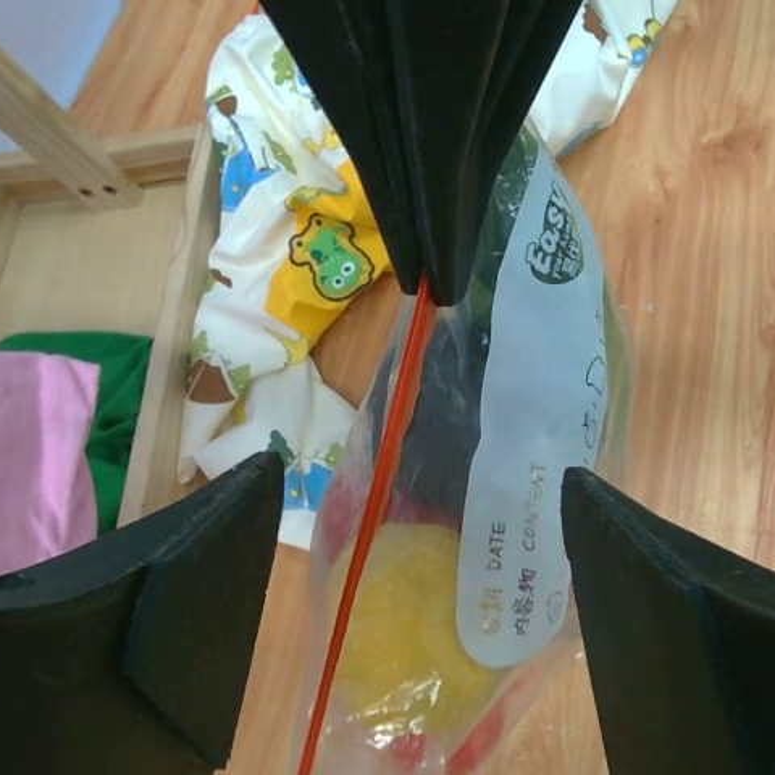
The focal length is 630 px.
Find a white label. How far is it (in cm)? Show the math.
Position in the image: (544, 388)
Edge pixels: (506, 665), (572, 192)
Size in the image = sqrt((572 - 506)^2 + (665 - 192)^2) = 478 px
True size ≈ 13.4 cm
Distance = focal length * true size / size in the image = 630 * 13.4 / 478 = 17.7 cm
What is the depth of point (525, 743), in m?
0.336
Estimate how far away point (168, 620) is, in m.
0.083
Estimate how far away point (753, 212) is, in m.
0.406
